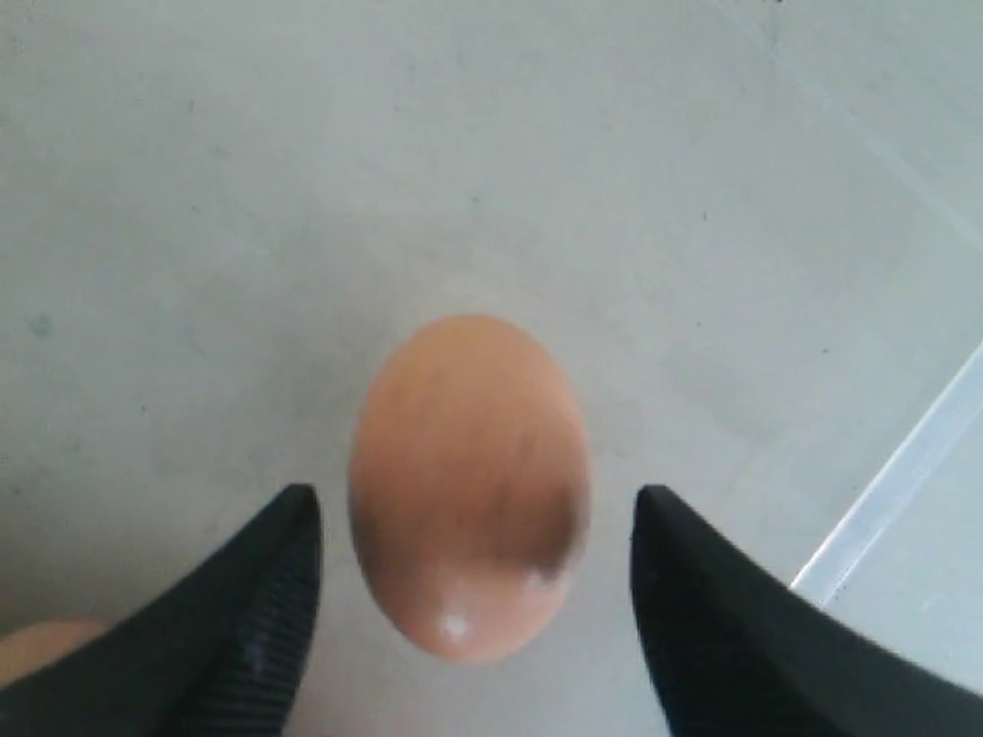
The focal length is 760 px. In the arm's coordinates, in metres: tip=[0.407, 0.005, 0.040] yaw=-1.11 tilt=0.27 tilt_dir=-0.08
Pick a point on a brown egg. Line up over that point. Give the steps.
Brown egg: at (469, 469)
Where the gripper would land: (485, 537)
Error right in the image ~ -0.002 m
Error up in the image ~ 0.010 m
Image right, in the arm's axes = (cos(yaw), sin(yaw)) = (cos(-1.11), sin(-1.11)) = (0.445, -0.896)
Image up, in the arm's axes = (-sin(yaw), cos(yaw)) = (0.896, 0.445)
Move = error right * image right + error up * image up = -0.002 * (0.445, -0.896) + 0.010 * (0.896, 0.445) = (0.008, 0.006) m
Goal = tip + move = (0.407, 0.005) + (0.008, 0.006) = (0.415, 0.011) m
Length of the move = sqrt(0.008**2 + 0.006**2) = 0.010 m
Lined up to begin with (within 0.02 m)? 0.010 < 0.02, so yes
